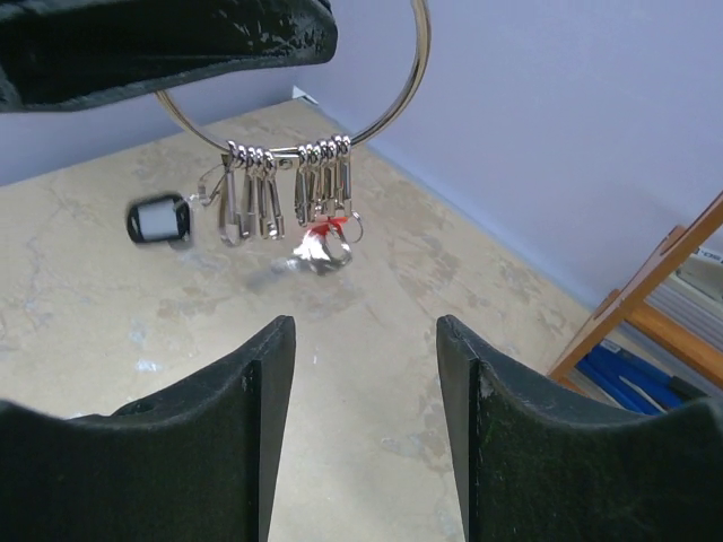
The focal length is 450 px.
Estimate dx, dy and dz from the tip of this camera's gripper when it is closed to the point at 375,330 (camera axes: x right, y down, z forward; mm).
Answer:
(8, 44, 348)

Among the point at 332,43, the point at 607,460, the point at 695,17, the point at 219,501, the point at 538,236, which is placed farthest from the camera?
the point at 538,236

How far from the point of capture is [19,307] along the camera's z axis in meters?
0.435

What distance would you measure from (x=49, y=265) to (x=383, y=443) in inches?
15.75

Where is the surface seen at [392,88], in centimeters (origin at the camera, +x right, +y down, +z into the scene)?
(3.7, -29.3, 68.9)

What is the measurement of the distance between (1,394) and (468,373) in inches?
17.62

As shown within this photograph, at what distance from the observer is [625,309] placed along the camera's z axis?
1.207ft

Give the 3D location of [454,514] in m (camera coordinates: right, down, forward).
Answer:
(0.075, 0.208, 0.385)

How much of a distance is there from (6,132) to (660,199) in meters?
0.778

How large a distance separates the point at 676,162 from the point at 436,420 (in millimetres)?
376

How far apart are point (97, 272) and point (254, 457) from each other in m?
0.472

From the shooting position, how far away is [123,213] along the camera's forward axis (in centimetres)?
54.0

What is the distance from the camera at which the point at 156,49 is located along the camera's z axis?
107 millimetres

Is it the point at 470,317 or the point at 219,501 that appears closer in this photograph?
the point at 219,501

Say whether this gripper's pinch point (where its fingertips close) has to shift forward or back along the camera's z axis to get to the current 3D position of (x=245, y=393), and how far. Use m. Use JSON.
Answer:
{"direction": "back", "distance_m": 0.061}

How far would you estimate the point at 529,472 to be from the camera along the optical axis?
2.53 inches

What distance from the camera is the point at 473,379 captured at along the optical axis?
98 millimetres

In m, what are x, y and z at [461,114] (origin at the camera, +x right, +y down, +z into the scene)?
(0.131, -0.229, 0.625)

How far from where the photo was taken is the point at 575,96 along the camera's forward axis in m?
0.512

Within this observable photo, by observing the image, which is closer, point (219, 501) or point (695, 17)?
point (219, 501)

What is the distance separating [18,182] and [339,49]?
0.500 m

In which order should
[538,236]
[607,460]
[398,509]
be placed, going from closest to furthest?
[607,460], [398,509], [538,236]

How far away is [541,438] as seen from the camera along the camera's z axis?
6.0 centimetres

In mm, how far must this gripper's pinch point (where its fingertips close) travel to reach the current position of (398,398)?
319

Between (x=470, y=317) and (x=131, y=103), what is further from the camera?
(x=131, y=103)

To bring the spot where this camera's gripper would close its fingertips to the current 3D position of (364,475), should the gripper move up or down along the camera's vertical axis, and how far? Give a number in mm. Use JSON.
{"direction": "down", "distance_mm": 161}

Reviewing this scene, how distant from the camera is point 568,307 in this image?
577 millimetres
